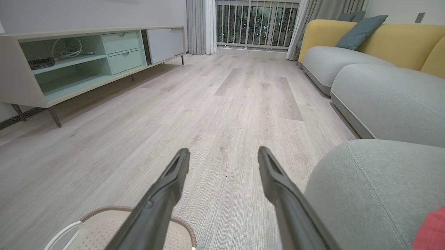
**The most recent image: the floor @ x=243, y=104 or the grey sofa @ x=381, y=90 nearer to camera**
The closer one is the grey sofa.

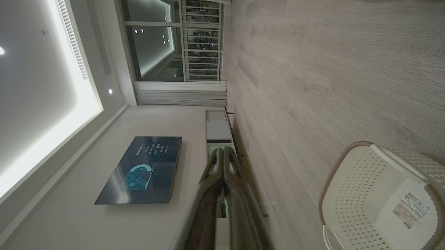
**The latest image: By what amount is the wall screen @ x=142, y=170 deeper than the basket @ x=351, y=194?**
About 165 centimetres further away.

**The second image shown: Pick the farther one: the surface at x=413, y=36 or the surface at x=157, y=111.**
The surface at x=157, y=111 is further away.

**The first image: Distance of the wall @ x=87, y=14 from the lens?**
Roughly 145 centimetres from the viewpoint.

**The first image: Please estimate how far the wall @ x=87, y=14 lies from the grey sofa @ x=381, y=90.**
About 222 centimetres.

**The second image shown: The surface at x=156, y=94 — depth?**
Maybe 421 centimetres.

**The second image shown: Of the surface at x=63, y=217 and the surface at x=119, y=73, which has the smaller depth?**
The surface at x=63, y=217 is closest.

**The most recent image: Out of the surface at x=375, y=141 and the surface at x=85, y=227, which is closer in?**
The surface at x=375, y=141 is in front.

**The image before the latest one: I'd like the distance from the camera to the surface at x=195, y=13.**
Roughly 346 centimetres.

